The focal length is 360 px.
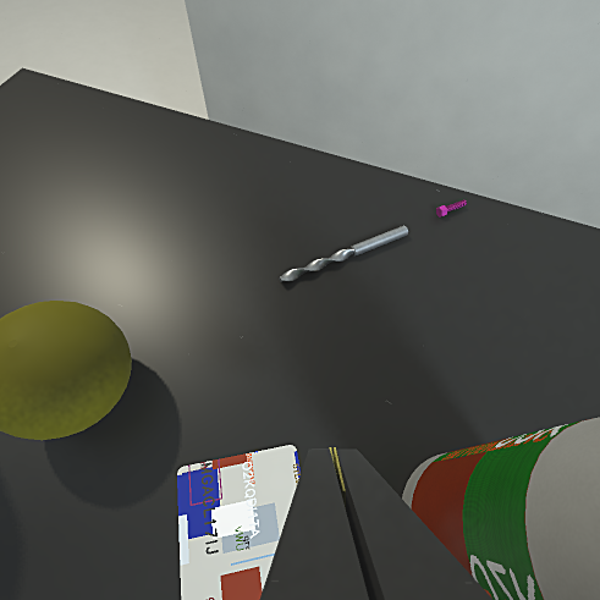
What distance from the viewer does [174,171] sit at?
9.72 inches

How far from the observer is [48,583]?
142 millimetres

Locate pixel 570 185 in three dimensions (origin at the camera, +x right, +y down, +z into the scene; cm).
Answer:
(37.0, -15.8, 49.9)

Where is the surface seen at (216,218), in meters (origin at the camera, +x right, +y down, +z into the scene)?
(-0.053, -0.052, 0.230)

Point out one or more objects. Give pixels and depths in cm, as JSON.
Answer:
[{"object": "ball", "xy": [48, 369], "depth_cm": 12.8}, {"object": "bolt", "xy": [449, 208], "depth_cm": 23.5}, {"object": "card", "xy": [230, 538], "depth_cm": 15.1}, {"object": "bottle", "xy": [546, 524], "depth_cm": 7.1}]

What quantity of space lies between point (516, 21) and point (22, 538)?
21.93 inches

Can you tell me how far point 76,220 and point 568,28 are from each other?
1.592 feet

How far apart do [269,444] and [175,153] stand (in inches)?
8.04

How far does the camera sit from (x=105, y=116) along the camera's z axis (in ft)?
0.886

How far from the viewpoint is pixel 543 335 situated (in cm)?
20.1

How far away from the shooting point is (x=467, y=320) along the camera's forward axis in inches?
8.00

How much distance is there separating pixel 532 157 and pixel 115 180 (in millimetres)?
508

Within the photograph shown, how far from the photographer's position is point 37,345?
0.129 meters

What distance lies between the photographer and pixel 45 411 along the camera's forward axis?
0.130 metres

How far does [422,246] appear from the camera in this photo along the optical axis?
0.226m
